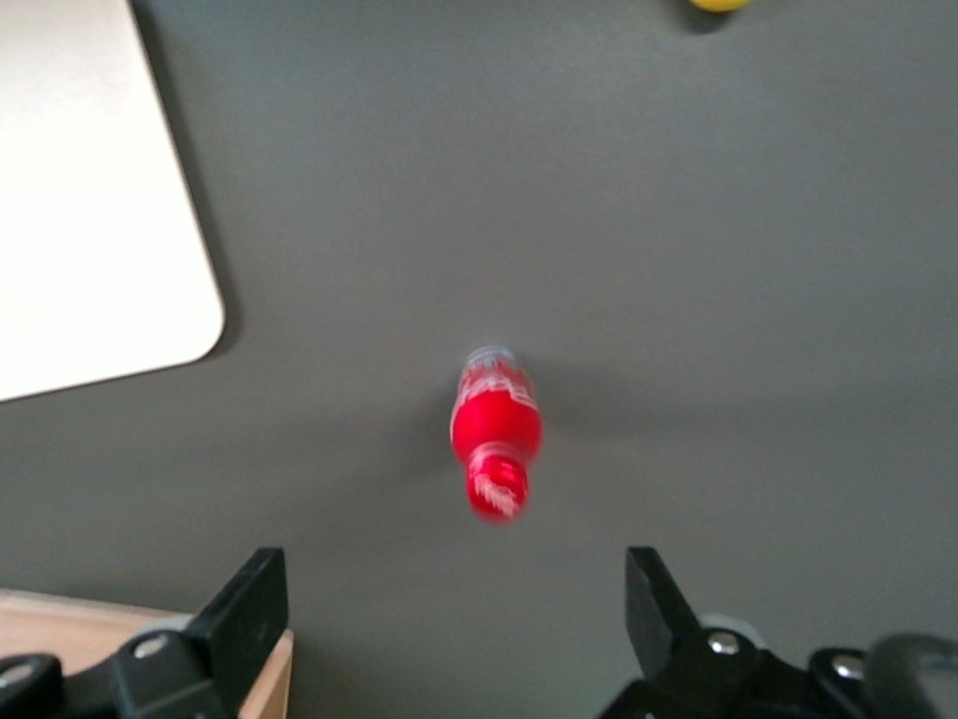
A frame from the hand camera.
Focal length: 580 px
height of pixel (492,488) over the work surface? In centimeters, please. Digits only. 17.5
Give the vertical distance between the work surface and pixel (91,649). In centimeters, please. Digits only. 2.8
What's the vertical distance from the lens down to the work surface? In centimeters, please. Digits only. 40.4
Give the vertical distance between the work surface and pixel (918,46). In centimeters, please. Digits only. 0.0
